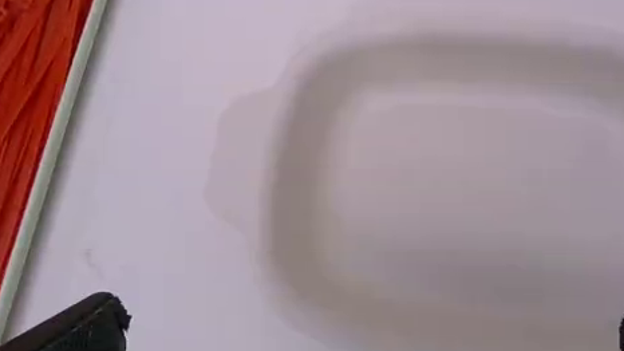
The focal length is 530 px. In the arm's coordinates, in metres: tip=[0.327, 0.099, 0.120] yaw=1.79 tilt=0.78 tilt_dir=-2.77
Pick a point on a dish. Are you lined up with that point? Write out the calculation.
Dish: at (492, 189)
Going straight down, the gripper lands at: (425, 309)
Offset right in the image ≈ 0.034 m
Offset up in the image ≈ 0.054 m
Image right, in the arm's axes = (cos(yaw), sin(yaw)) = (cos(1.79), sin(1.79)) = (-0.217, 0.976)
Image up, in the arm's axes = (-sin(yaw), cos(yaw)) = (-0.976, -0.217)
Move = offset right * image right + offset up * image up = 0.034 * (-0.217, 0.976) + 0.054 * (-0.976, -0.217) = (-0.060, 0.021) m
Goal = tip + move = (0.327, 0.099) + (-0.060, 0.021) = (0.267, 0.120) m
Length of the move = sqrt((-0.060)^2 + 0.021^2) = 0.064 m
Lined up (within 0.02 m)? 0.064 >= 0.02, so no
